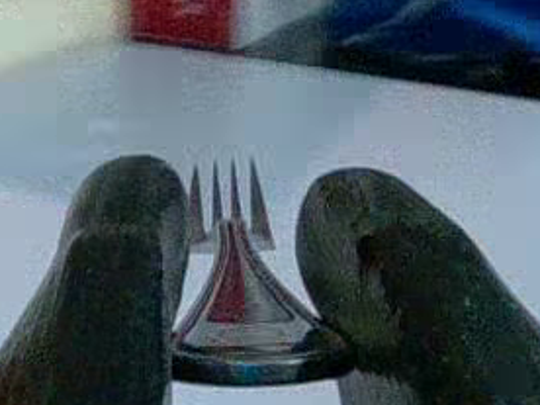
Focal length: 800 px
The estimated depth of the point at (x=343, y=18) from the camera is 866 mm.
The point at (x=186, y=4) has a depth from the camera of 846 mm.
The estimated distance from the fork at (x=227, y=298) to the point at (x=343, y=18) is 799 mm.
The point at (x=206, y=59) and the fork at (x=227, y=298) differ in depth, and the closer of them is the fork at (x=227, y=298).
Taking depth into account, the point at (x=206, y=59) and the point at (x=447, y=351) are 736 mm apart.
